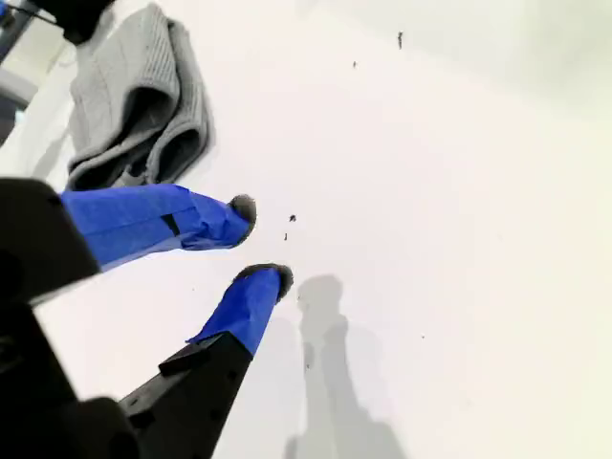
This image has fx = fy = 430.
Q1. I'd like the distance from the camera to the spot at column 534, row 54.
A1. In camera coordinates, the spot at column 534, row 54 has a depth of 10.8 cm.

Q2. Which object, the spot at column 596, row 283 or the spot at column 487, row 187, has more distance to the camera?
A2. Given the spot at column 596, row 283 and the spot at column 487, row 187, the farther one from the lens is the spot at column 487, row 187.

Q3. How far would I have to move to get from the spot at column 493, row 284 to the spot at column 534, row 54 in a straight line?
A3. The actual distance between the spot at column 493, row 284 and the spot at column 534, row 54 is close to 5.8 cm.

